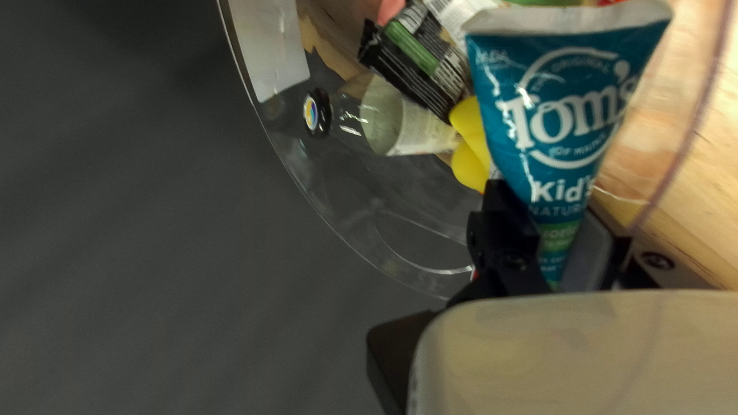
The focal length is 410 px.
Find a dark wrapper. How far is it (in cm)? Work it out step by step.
Pixel: (419, 58)
Edges: (383, 27), (467, 88)
Apparent span = √((467 − 383)² + (88 − 27)²) = 104 px
Physical span ≈ 8.9 cm
Depth = focal length × physical span / apparent span = 410 × 8.9 / 104 = 35.1 cm
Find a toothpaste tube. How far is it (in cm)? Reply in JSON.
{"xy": [569, 107], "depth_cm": 10.8}
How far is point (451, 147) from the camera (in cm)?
38.0
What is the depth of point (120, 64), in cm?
48.5
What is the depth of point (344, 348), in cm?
46.2
